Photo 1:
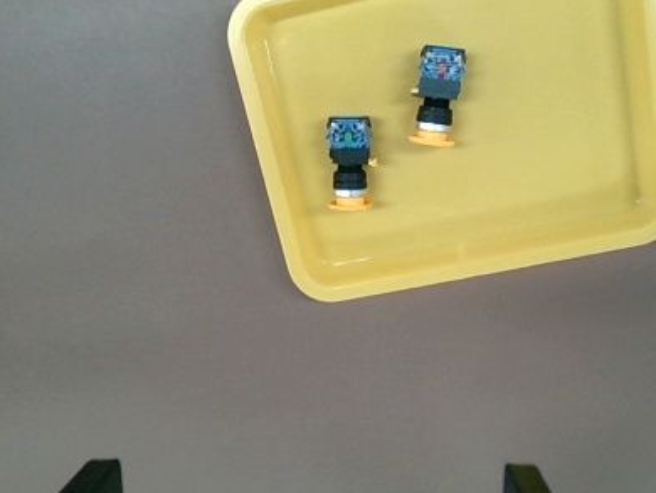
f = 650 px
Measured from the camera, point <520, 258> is 54.5 cm away.
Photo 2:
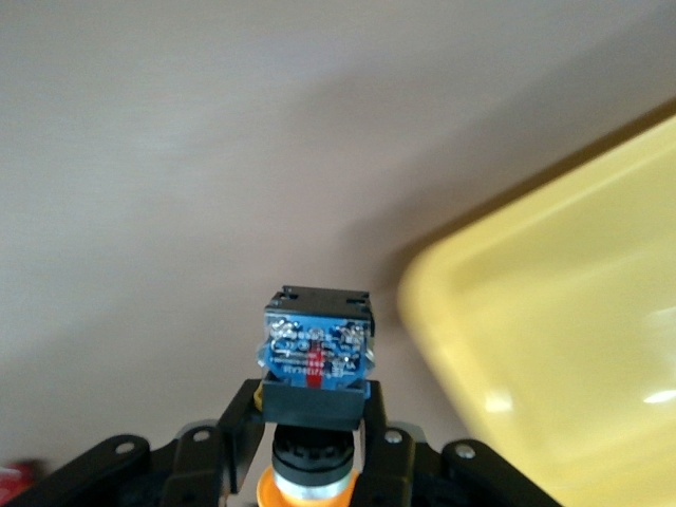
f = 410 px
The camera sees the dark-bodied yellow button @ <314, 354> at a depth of 13.0 cm.
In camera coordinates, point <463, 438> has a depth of 29.2 cm.
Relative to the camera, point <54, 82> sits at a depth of 21.1 cm.
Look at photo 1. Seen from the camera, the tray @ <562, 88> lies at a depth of 52.5 cm.
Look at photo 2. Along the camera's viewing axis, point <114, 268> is 24.7 cm out.
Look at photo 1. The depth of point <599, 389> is 59.7 cm.
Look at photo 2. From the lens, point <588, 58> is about 20.5 cm away.
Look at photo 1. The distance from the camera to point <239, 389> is 64.5 cm.
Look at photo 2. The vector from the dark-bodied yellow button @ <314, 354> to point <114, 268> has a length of 17.6 cm.
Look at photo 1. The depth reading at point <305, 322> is 61.6 cm.
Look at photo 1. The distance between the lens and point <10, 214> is 62.3 cm.
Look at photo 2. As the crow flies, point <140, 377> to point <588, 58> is 32.6 cm.
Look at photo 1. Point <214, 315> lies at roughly 62.6 cm from the camera.
